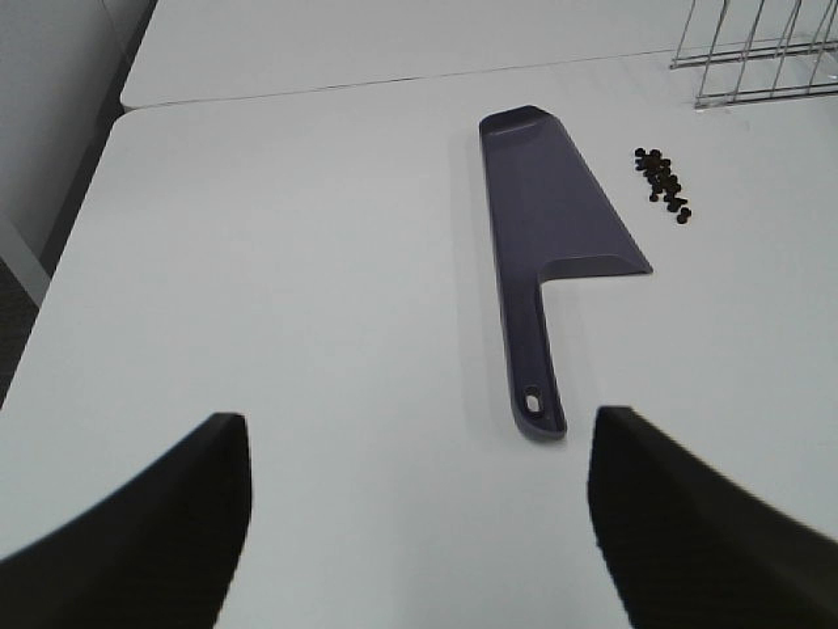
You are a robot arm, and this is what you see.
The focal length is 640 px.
Left/right offset of the flat grey-purple plastic dustpan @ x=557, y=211 with respect to the end effector?
(A) 11.4 cm right (B) 11.4 cm left
=> A
How far does the hand have to reach forward to get level with the flat grey-purple plastic dustpan?
(A) 18.5 cm (B) 38.5 cm
=> B
